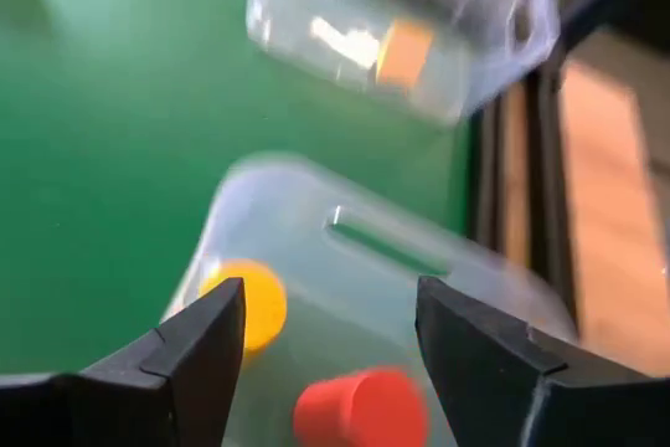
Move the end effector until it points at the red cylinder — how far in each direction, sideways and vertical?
13 mm to the right, then 53 mm down
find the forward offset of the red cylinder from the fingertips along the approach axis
~12 mm
